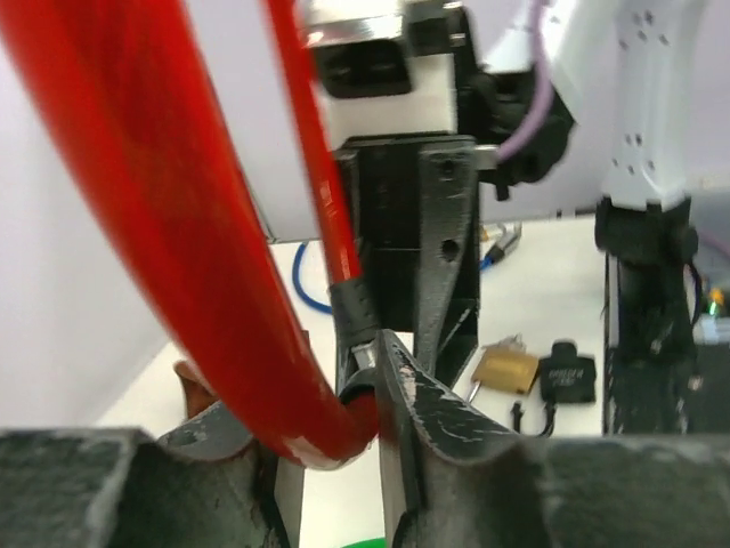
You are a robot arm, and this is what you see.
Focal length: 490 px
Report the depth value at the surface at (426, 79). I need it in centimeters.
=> roughly 20.7 centimeters
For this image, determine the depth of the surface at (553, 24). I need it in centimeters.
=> roughly 33.6 centimeters
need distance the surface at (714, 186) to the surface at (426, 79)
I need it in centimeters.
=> roughly 72.3 centimeters
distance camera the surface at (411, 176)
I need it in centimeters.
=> roughly 21.5 centimeters
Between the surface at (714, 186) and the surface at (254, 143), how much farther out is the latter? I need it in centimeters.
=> roughly 29.4 centimeters
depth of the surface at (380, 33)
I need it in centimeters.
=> roughly 18.2 centimeters
